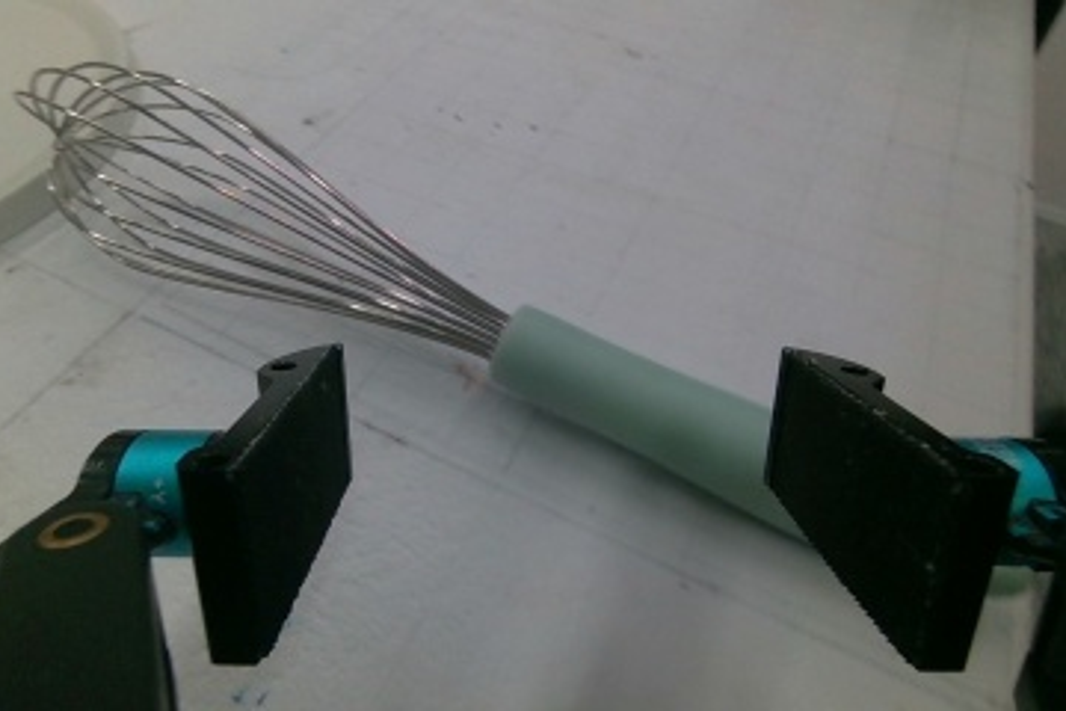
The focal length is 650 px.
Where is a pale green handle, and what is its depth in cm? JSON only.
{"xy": [661, 413], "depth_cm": 15.3}
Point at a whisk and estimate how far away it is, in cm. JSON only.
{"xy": [190, 197], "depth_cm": 22.4}
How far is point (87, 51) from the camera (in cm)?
26.3
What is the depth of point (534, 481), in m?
0.163
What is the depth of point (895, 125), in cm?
26.1
